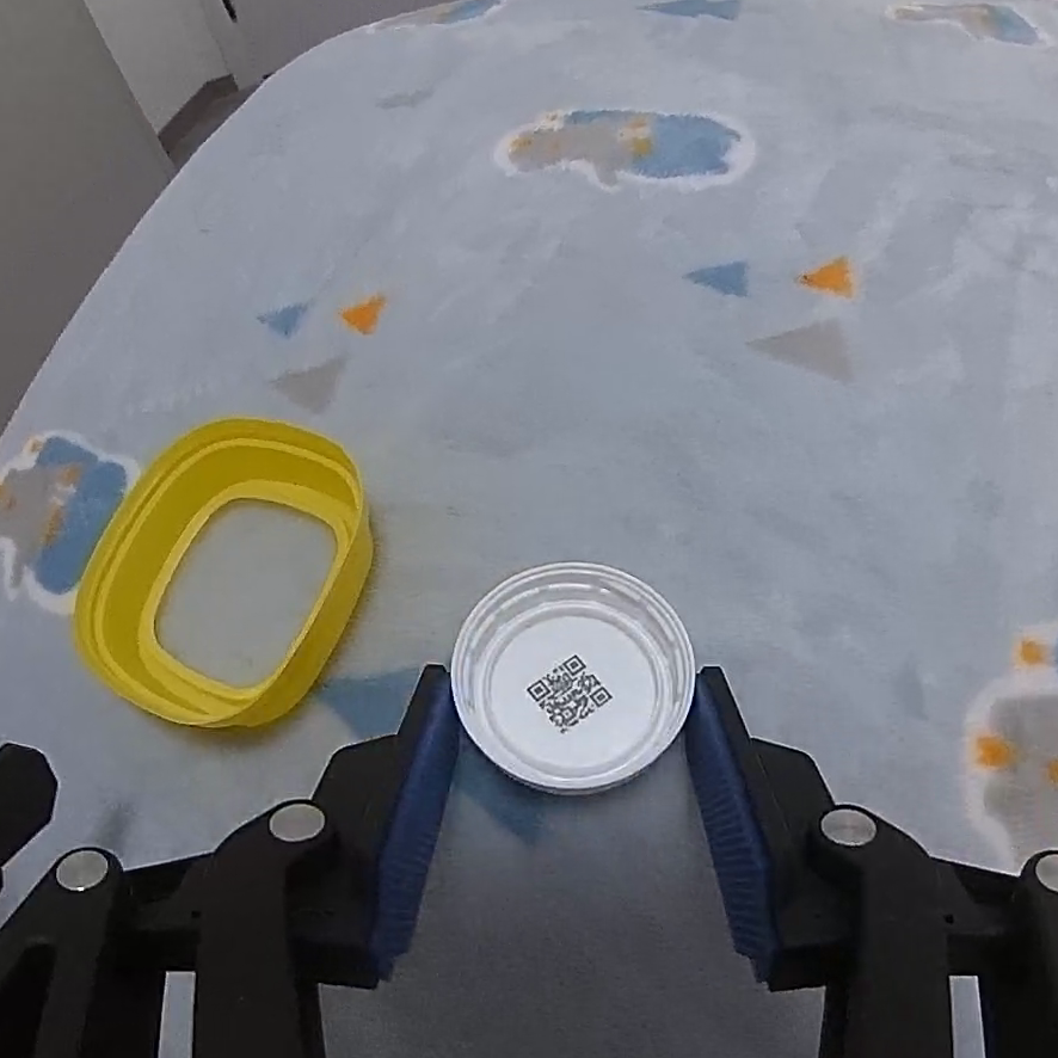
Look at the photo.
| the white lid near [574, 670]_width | 41 millimetres. |
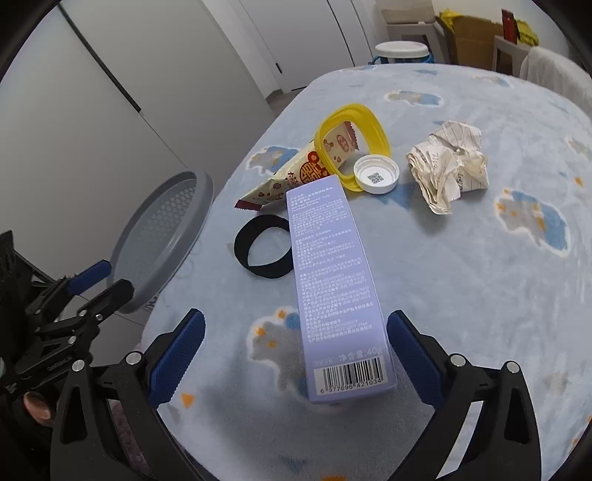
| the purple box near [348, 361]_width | 43 millimetres. |
